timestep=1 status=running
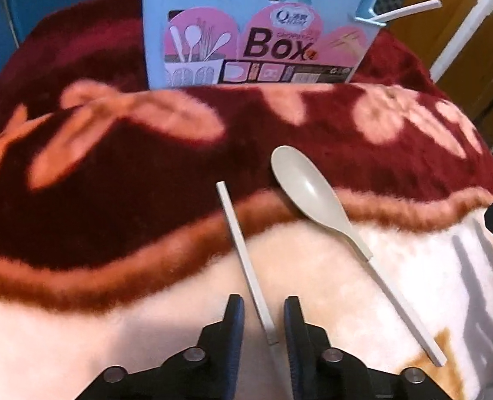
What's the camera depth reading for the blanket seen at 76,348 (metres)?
Approximately 0.10 m.
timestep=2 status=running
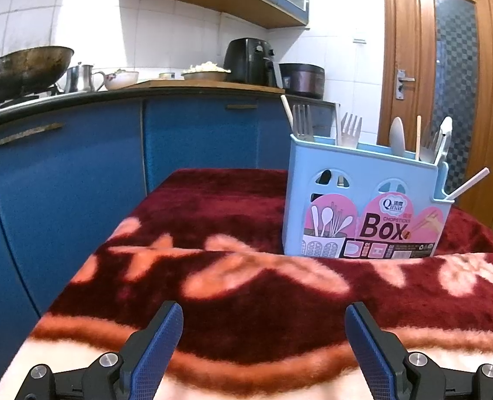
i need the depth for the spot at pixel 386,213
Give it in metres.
Approximately 0.23 m.
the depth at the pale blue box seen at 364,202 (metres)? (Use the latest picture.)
Approximately 0.23 m.
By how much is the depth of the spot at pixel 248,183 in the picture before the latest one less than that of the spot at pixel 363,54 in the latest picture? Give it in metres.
1.15 m.
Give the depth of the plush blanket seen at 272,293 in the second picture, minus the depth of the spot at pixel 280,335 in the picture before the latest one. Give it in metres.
0.09 m.
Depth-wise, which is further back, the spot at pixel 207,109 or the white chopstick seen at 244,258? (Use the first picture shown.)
The spot at pixel 207,109.
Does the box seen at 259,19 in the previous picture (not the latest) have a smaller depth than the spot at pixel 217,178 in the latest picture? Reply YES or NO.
YES.
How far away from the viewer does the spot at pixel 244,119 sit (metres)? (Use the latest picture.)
Approximately 0.90 m.
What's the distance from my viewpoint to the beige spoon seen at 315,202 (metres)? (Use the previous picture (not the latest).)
Approximately 0.14 m.
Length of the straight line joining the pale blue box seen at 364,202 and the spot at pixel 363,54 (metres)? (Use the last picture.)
Approximately 1.49 m.
